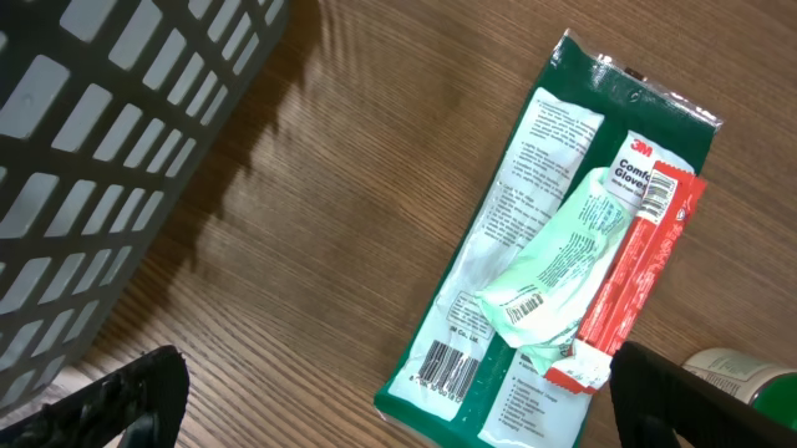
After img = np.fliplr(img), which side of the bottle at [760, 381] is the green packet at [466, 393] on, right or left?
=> right
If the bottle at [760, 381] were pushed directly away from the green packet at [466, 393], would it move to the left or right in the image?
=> right
